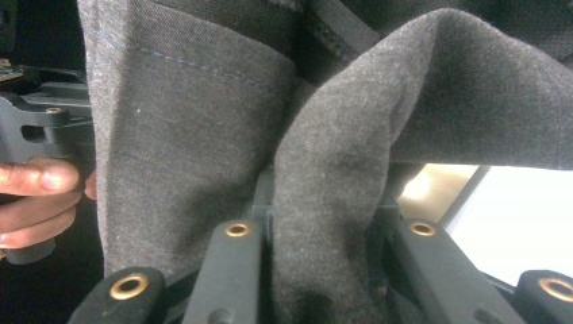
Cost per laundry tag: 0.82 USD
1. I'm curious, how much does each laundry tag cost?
Each laundry tag costs 0.82 USD.
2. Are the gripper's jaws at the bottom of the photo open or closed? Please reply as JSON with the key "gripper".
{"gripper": "open"}
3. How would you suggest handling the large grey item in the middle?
Grip it firmly by an edge and lift it slowly so it doesn't slip or bunch up.
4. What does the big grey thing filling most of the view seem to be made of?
It seems to be made of woven fabric.
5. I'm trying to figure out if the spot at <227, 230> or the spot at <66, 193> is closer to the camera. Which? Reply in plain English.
The spot at <227, 230> is closest.
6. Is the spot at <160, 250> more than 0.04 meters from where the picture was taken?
yes
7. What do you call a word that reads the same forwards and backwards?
A word that reads the same both ways is called a palindrome.
